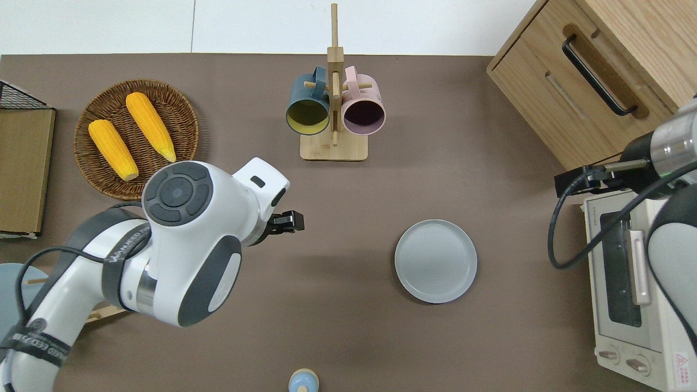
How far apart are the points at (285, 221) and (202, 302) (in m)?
0.231
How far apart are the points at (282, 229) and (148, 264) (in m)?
0.276
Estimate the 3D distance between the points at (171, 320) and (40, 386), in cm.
12.2
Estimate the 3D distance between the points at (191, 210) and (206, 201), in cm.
1.6
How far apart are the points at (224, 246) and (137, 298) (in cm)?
9.8
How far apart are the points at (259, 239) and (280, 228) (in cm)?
7.4
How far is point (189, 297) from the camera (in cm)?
38.2
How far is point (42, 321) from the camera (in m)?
0.362
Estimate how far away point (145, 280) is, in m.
0.380
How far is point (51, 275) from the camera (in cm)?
38.5
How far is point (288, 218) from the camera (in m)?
0.604
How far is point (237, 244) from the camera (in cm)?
43.0
